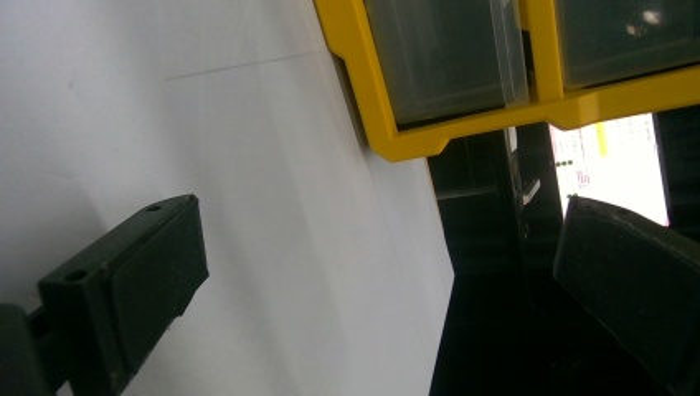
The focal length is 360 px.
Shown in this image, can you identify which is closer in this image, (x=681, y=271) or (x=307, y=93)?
(x=681, y=271)

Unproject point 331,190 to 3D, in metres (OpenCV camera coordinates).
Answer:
(-0.010, -0.004, 0.200)

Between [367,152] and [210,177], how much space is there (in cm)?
14.1

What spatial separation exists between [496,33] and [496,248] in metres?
1.585

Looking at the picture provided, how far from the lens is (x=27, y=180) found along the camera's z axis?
7.9 cm

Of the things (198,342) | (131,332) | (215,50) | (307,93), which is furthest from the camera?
(307,93)

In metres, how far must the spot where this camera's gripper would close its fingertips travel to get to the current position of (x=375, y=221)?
0.136

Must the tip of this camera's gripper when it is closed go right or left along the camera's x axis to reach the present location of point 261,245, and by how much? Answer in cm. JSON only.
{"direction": "left", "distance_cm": 4.4}

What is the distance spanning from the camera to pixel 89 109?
93 mm

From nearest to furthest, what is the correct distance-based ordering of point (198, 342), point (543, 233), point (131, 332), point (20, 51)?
point (131, 332) → point (20, 51) → point (198, 342) → point (543, 233)

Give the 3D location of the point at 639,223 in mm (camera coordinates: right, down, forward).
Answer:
(60, 5, 74)

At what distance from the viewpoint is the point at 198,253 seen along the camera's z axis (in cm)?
8.5

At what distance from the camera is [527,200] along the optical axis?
4.891 feet

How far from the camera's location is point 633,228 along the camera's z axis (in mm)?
72

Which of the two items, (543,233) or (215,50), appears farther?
(543,233)

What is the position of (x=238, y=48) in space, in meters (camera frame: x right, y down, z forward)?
(-0.046, -0.061, 0.147)

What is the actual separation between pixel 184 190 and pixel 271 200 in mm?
43

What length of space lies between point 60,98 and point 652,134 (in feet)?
5.478

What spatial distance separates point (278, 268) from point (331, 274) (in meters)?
0.043

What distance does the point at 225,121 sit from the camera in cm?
13.6

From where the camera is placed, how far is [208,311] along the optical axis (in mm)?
118

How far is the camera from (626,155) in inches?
52.12

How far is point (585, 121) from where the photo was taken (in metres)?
0.185

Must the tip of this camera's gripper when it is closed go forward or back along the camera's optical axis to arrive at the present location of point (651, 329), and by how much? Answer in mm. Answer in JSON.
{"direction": "back", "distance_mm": 43}

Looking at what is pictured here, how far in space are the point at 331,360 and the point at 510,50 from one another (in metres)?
0.185

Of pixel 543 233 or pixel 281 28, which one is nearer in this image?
pixel 281 28

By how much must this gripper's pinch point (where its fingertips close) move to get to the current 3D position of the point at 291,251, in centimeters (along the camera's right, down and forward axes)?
(-3.5, 1.8, 4.9)
